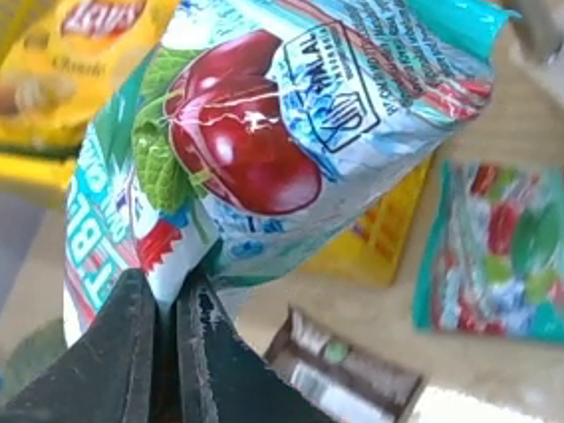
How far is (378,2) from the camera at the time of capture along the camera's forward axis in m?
0.133

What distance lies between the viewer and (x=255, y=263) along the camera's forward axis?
5.17 inches

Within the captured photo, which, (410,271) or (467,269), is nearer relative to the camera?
(467,269)

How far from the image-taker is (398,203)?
0.589 m

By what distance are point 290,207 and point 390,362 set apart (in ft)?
1.581

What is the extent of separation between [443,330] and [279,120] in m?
0.484

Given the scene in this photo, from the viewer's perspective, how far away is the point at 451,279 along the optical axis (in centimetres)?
56.7

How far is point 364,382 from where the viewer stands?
1.881ft

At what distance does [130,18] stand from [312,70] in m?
0.576

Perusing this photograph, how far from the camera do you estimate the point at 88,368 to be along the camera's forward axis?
3.61 inches

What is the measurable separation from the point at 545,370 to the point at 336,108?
18.14 inches

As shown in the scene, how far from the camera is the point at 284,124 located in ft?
0.388

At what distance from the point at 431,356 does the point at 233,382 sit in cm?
50.6

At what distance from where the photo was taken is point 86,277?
148 mm

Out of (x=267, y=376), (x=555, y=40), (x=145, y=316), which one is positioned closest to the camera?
(x=267, y=376)

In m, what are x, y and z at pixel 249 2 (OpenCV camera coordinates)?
(-0.006, -0.036, 0.133)

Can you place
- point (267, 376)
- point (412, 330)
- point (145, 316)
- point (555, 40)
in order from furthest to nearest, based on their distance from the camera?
1. point (412, 330)
2. point (555, 40)
3. point (145, 316)
4. point (267, 376)

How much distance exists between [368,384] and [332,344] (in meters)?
0.042

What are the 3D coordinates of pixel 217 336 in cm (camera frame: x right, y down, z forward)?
(-0.9, 1.7, 10.6)

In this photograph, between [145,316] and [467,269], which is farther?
[467,269]

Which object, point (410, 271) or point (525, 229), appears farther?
point (410, 271)

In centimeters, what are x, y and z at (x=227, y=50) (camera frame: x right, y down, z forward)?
(-0.9, -2.6, 12.7)

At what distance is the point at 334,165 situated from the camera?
11.8cm
